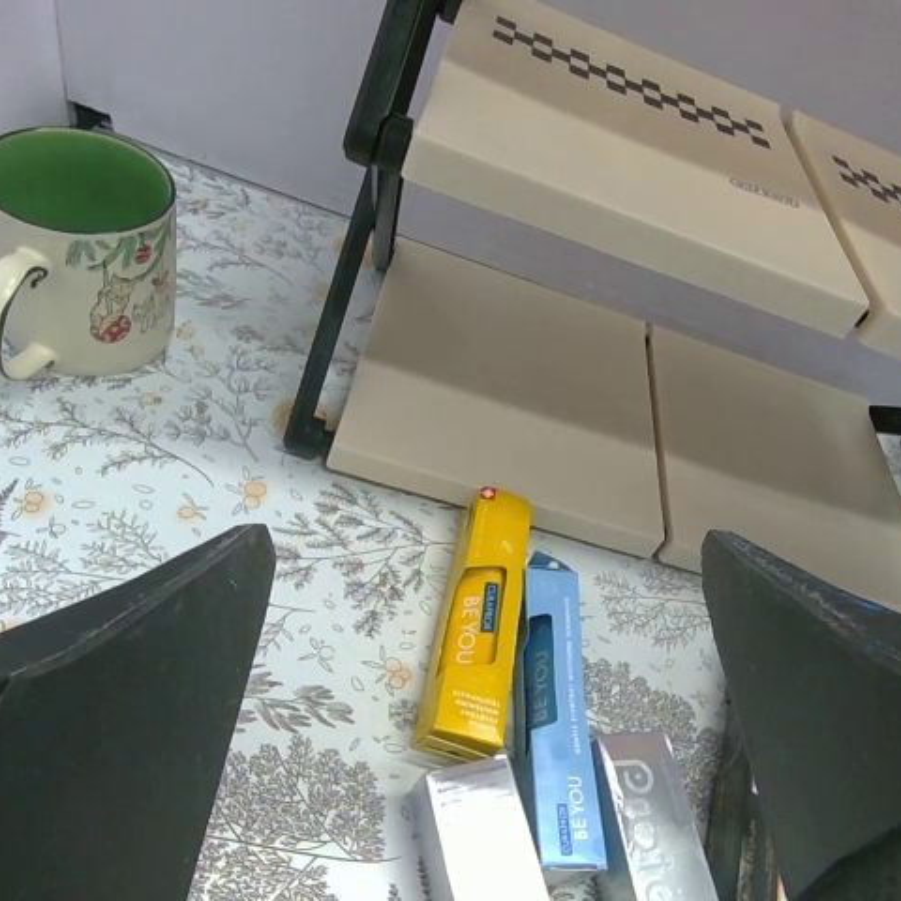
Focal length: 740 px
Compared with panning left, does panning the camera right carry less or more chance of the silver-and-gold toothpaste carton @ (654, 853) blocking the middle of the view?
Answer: more
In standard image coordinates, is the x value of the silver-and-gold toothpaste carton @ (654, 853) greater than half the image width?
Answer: yes
